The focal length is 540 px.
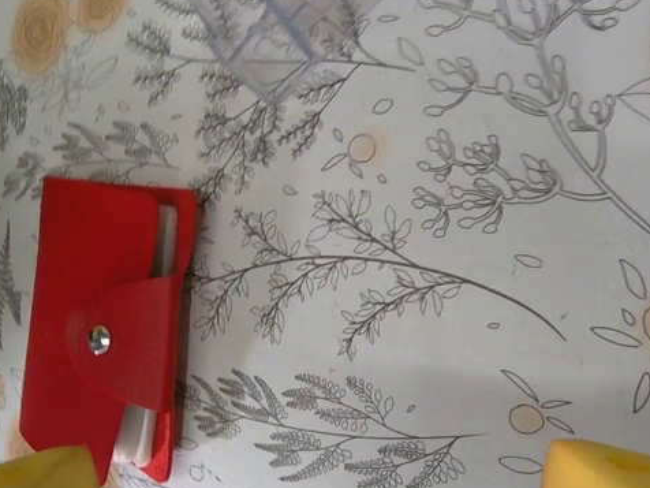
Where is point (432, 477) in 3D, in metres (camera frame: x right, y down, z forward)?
(0.031, 0.067, 0.150)

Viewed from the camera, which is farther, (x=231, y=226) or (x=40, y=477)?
(x=231, y=226)

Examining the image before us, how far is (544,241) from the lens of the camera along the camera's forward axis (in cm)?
13.9

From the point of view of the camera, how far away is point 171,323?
17.8 cm

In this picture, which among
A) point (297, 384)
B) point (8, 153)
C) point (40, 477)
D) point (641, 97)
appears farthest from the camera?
point (8, 153)

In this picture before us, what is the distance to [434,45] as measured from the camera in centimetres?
15.5

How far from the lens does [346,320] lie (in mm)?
164

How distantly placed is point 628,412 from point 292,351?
95 millimetres

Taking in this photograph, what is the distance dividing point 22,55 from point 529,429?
26.0 centimetres

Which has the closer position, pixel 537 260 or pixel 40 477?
pixel 40 477

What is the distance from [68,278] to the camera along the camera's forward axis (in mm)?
204

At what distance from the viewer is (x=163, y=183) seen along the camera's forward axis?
7.94 inches

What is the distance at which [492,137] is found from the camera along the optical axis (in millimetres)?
146

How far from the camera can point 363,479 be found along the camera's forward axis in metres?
0.16

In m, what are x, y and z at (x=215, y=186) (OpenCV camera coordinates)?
(-0.039, -0.020, 0.190)

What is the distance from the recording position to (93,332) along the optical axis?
7.31 inches

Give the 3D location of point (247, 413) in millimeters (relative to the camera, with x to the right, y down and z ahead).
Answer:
(-26, 58, 180)

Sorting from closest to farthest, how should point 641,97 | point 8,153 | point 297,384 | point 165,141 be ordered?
point 641,97 → point 297,384 → point 165,141 → point 8,153

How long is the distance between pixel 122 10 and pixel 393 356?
0.17 meters

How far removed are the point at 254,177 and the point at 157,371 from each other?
0.07 meters

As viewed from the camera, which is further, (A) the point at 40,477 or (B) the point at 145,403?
(B) the point at 145,403

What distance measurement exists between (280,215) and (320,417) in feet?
0.22

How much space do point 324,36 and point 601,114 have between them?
85 mm
